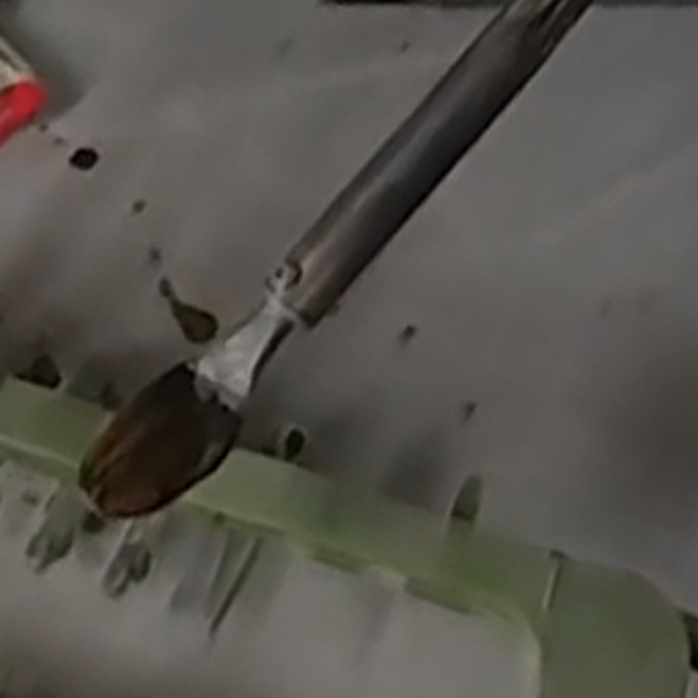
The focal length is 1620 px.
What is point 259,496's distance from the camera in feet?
1.256

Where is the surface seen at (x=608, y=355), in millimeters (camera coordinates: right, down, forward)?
(76, 2, 475)

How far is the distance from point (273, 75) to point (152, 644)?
18.9 centimetres

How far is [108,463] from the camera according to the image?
348mm

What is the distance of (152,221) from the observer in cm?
50.5

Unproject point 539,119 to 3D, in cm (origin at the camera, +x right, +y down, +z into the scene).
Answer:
(6.0, -7.2, 50.2)

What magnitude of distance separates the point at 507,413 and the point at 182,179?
4.97 inches

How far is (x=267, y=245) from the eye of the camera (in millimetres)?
497

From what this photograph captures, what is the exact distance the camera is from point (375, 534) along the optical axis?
15.00 inches

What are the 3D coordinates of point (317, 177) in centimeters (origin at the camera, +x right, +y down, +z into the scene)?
(-1.0, -5.4, 50.8)

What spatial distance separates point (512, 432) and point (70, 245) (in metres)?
0.149

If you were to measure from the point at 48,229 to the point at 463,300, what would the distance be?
13.2 centimetres

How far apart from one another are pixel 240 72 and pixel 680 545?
0.681 ft

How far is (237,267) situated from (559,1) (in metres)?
0.178

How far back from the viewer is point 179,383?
14.05 inches

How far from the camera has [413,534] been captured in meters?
0.381

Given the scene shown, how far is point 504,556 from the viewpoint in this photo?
0.380 metres

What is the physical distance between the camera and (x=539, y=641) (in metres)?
0.372
